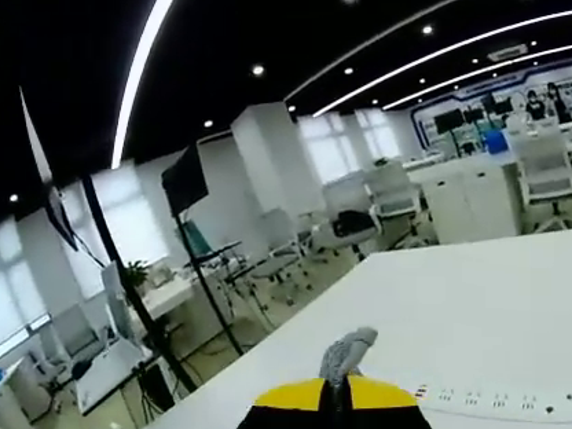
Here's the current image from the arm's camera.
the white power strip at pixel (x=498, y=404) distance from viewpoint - 23.9 centimetres
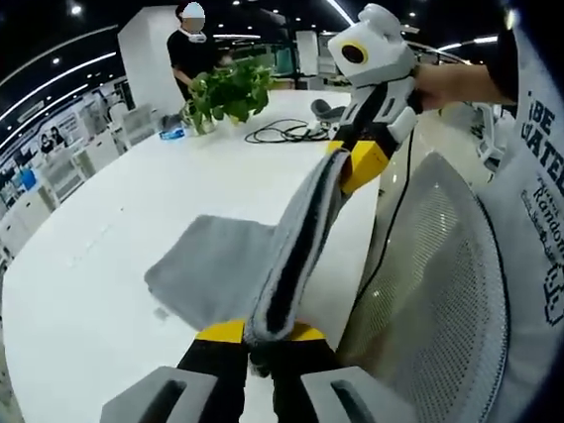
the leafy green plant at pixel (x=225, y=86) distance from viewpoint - 63.3 centimetres
